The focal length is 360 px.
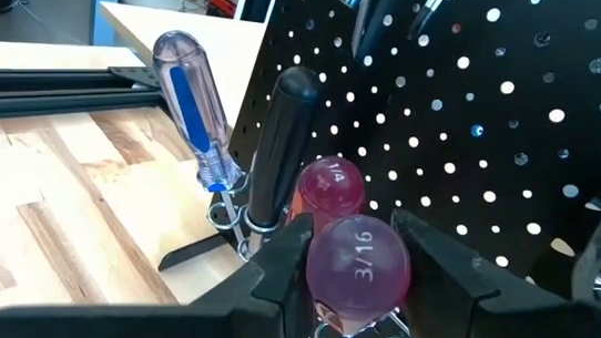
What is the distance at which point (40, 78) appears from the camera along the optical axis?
456 millimetres

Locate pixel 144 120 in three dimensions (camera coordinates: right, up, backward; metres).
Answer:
(-0.211, 0.066, -0.496)

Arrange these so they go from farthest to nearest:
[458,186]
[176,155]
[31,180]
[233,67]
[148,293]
[233,67] → [176,155] → [31,180] → [148,293] → [458,186]

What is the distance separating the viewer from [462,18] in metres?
0.176

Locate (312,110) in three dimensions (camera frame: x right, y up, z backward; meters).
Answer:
(0.006, 0.031, -0.189)

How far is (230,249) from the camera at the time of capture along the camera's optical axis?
370 millimetres

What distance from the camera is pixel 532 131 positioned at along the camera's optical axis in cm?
16.6

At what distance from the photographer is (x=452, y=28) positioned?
7.12 inches

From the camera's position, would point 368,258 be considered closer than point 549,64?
Yes

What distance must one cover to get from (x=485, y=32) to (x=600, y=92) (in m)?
0.057

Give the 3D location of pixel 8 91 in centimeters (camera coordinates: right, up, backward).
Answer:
(-34.3, 9.1, -43.5)

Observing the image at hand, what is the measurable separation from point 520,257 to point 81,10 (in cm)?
288.7

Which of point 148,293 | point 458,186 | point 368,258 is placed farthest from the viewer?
point 148,293

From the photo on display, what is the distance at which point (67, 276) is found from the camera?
0.295 meters

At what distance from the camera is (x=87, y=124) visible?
17.68 inches

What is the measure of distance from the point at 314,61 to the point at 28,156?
32.3 cm

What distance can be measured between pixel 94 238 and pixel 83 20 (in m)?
2.468

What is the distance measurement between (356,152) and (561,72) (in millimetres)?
119

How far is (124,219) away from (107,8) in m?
0.599

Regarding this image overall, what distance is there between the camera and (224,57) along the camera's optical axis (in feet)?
2.536

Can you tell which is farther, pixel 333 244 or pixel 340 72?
pixel 340 72

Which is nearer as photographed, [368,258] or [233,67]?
[368,258]

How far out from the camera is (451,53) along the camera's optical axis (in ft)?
0.603
